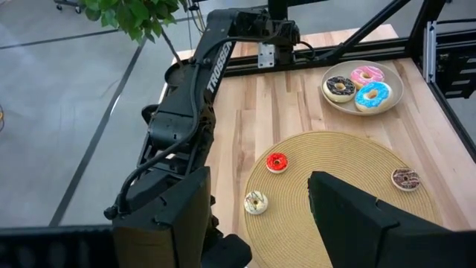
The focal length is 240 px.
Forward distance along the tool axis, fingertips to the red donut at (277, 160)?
40.4 centimeters.
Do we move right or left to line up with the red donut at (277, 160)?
Right.
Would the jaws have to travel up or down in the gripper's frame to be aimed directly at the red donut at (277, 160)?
Down.
